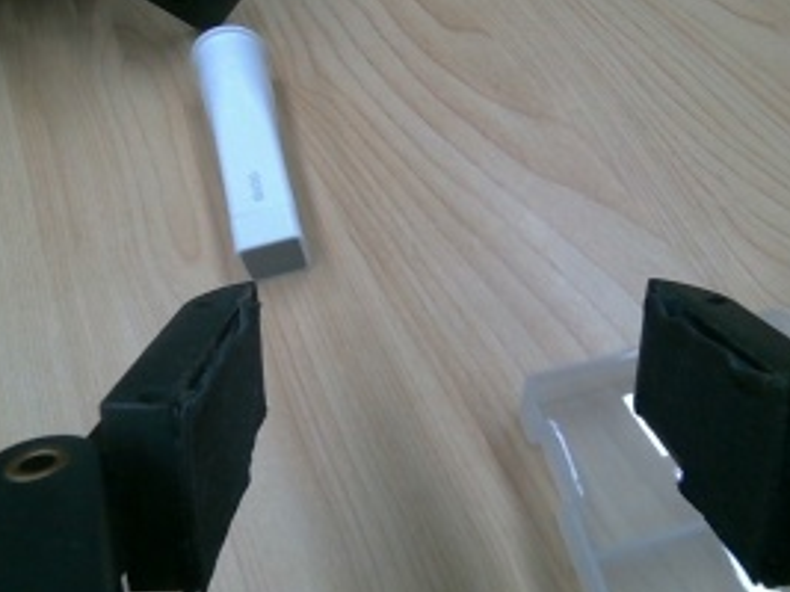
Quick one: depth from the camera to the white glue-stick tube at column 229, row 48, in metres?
About 0.214 metres.
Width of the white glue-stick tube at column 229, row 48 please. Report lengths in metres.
About 0.018 metres.
